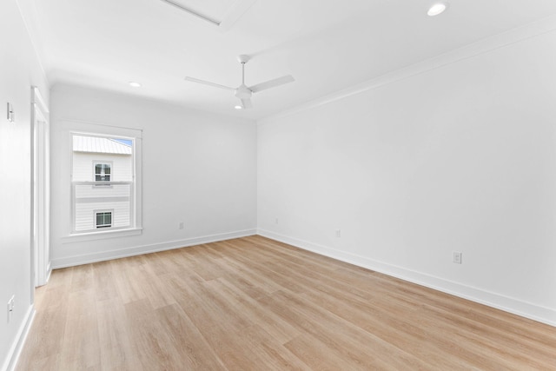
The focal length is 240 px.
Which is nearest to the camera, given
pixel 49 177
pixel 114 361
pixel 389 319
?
pixel 114 361

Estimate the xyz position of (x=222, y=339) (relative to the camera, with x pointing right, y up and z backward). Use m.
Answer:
(-0.46, -1.29, -2.04)

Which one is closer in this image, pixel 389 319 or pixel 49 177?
pixel 389 319

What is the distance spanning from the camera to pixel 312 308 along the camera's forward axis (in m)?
2.54

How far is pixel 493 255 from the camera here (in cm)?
258

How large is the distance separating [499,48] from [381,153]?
161 centimetres

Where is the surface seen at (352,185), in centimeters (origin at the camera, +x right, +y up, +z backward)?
(120, 0, -392)

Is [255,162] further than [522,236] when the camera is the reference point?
Yes

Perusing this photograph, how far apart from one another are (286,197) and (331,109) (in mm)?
1993

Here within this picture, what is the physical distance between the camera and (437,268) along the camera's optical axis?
2.98m

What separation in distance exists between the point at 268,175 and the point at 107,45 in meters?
3.65

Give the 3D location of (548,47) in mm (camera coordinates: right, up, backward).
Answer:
(2538, 1295, -2275)

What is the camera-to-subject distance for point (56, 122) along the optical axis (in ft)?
12.1

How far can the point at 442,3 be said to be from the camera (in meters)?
2.04

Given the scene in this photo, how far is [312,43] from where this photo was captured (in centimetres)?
262

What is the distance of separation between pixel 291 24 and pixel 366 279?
10.3 feet

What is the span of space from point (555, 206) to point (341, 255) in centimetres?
254

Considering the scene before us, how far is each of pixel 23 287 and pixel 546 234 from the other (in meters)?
4.76

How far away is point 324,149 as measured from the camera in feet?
14.3

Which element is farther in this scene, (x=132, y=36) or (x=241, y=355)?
(x=132, y=36)

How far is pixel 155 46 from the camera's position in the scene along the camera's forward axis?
2.66 metres

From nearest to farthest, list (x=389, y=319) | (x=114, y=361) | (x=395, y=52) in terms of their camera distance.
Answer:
(x=114, y=361), (x=389, y=319), (x=395, y=52)

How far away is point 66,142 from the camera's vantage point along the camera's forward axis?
3754 millimetres
